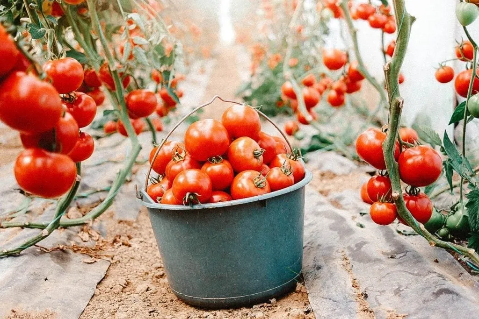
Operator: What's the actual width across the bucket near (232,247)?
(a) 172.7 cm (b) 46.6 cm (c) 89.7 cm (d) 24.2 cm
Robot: (d)
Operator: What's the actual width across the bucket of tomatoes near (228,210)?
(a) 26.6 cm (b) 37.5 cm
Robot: (a)
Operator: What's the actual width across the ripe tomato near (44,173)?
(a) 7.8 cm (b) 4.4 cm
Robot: (a)
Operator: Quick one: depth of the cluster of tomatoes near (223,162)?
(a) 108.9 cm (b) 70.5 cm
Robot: (a)
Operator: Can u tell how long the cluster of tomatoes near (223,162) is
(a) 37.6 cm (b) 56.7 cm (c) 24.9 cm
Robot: (c)
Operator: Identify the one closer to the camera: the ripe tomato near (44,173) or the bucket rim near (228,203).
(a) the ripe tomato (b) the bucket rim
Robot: (a)
